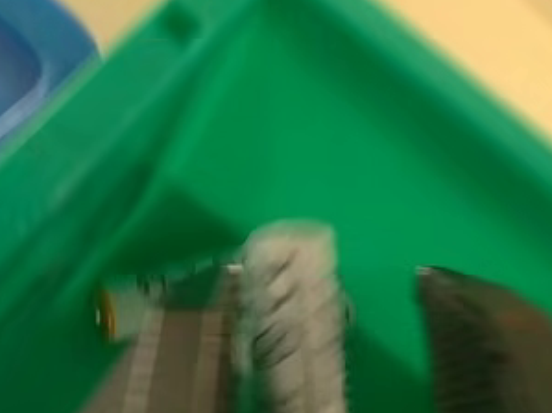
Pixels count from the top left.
### in the picture how much farther away the spot at pixel (82, 271) is than the spot at pixel (6, 146)
Tell me briefly.
Around 0.057 metres deeper.

### Identify whichever of the spot at pixel (95, 157) and the spot at pixel (288, 58) lies farther from the camera. Tell me briefly.
The farther one is the spot at pixel (288, 58).

### Find the depth of the spot at pixel (216, 32). Tell me briefly.
About 0.129 metres.

### Range to the spot at pixel (109, 266)? Tell me briefly.
Somewhere near 0.167 metres.

